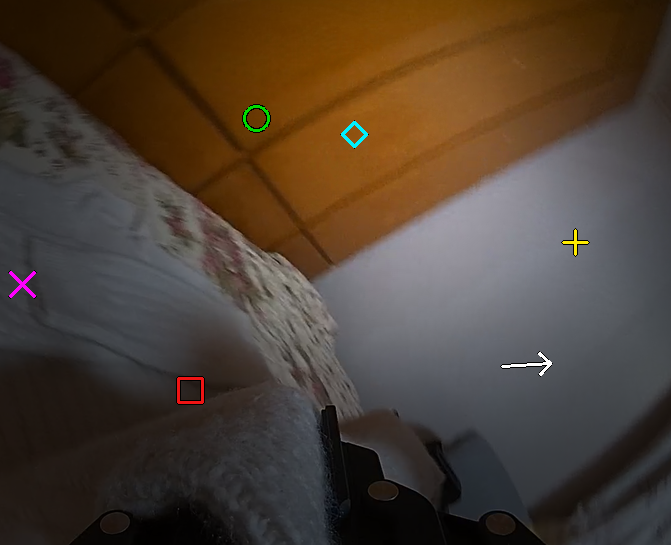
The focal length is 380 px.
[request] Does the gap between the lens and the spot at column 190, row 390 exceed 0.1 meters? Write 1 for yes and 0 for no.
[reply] 1
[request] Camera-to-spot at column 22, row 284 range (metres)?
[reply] Somewhere near 0.20 meters.
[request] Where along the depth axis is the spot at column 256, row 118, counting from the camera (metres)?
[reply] Close to 0.72 meters.
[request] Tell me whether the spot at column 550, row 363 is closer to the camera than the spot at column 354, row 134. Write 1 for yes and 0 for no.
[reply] 0
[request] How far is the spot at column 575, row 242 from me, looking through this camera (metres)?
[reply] Looks like 1.32 meters.
